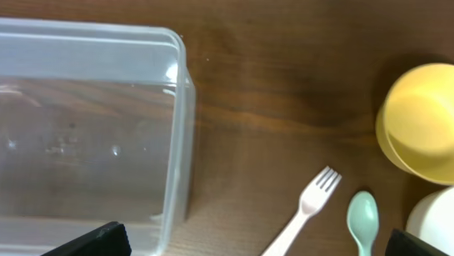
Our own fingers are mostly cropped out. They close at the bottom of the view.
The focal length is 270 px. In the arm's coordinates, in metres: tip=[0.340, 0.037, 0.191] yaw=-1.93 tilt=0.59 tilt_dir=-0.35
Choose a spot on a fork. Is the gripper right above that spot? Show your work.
Fork: pixel (317, 192)
Spot straight below the gripper: (255, 211)
Error right in the image: about 0.068 m
Error up in the image: about 0.021 m
Image right, in the arm's axes = (cos(yaw), sin(yaw)) = (cos(-1.93), sin(-1.93)) = (-0.352, -0.936)
Image up, in the arm's axes = (-sin(yaw), cos(yaw)) = (0.936, -0.352)
Move = error right * image right + error up * image up = 0.068 * (-0.352, -0.936) + 0.021 * (0.936, -0.352) = (-0.004, -0.071) m
Target = tip + move = (0.340, 0.037) + (-0.004, -0.071) = (0.336, -0.034) m
Distance to move = sqrt((-0.004)^2 + (-0.071)^2) = 0.071 m
Lined up (within 0.02 m)? 0.071 >= 0.02, so no
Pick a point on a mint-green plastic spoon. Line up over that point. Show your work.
Mint-green plastic spoon: pixel (361, 215)
Spot straight below the gripper: (255, 211)
Error right in the image: about 0.113 m
Error up in the image: about -0.003 m
Image right, in the arm's axes = (cos(yaw), sin(yaw)) = (cos(-1.93), sin(-1.93)) = (-0.352, -0.936)
Image up, in the arm's axes = (-sin(yaw), cos(yaw)) = (0.936, -0.352)
Move = error right * image right + error up * image up = 0.113 * (-0.352, -0.936) + (-0.003) * (0.936, -0.352) = (-0.043, -0.105) m
Target = tip + move = (0.340, 0.037) + (-0.043, -0.105) = (0.297, -0.068) m
Distance to move = sqrt((-0.043)^2 + (-0.105)^2) = 0.113 m
Lined up before moving (within 0.02 m)? 0.113 >= 0.02, so no
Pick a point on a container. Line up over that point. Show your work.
Container: pixel (92, 87)
Spot straight below the gripper: (255, 211)
Error right in the image: about -0.191 m
Error up in the image: about 0.139 m
Image right, in the arm's axes = (cos(yaw), sin(yaw)) = (cos(-1.93), sin(-1.93)) = (-0.352, -0.936)
Image up, in the arm's axes = (-sin(yaw), cos(yaw)) = (0.936, -0.352)
Move = error right * image right + error up * image up = -0.191 * (-0.352, -0.936) + 0.139 * (0.936, -0.352) = (0.197, 0.130) m
Target = tip + move = (0.340, 0.037) + (0.197, 0.130) = (0.537, 0.167) m
Distance to move = sqrt(0.197^2 + 0.130^2) = 0.236 m
Lined up before moving (within 0.02 m)? 0.236 >= 0.02, so no
